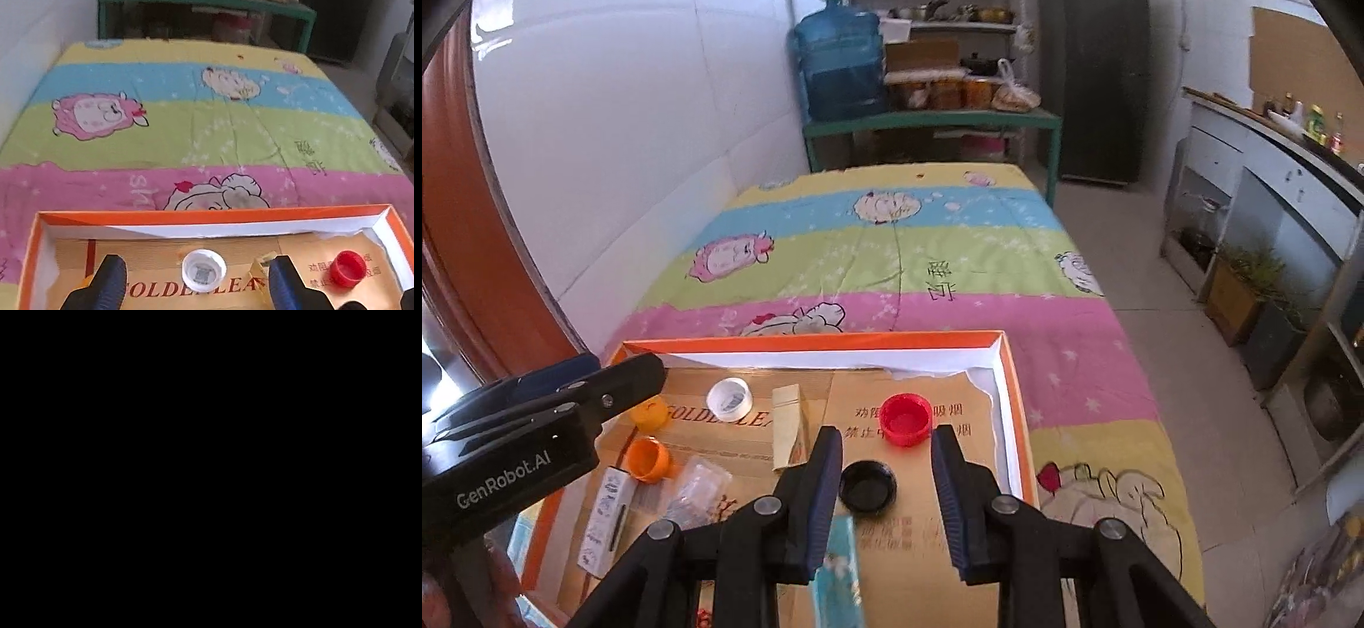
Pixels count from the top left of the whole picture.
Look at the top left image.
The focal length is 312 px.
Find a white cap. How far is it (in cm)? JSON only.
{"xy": [204, 270], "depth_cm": 21.2}
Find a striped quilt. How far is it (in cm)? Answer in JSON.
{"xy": [185, 118], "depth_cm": 36.5}
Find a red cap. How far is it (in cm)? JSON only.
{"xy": [347, 268], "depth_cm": 23.0}
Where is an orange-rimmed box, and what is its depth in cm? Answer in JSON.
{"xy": [31, 269], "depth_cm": 17.6}
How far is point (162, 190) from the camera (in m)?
0.275
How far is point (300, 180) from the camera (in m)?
0.310
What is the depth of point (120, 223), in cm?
21.6
